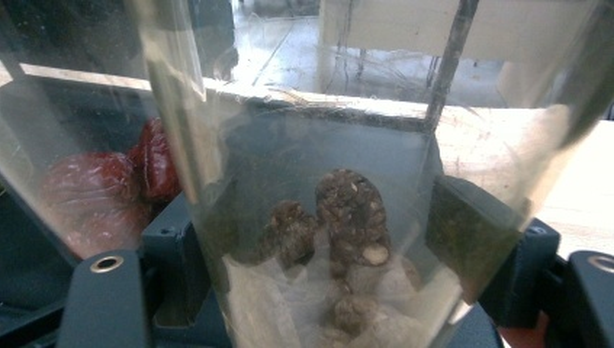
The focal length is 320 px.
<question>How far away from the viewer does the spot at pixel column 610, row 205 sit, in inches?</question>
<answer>around 8.1 inches</answer>
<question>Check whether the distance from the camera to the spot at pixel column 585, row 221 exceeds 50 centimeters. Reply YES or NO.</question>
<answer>NO</answer>
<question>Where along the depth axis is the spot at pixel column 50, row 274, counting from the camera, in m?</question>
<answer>around 0.147 meters</answer>
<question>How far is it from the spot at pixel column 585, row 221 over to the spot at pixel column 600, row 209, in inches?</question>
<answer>around 0.8 inches</answer>
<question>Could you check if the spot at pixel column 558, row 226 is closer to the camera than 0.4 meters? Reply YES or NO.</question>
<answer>YES</answer>
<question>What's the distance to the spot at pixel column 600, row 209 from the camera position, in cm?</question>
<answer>around 20.3 centimeters</answer>
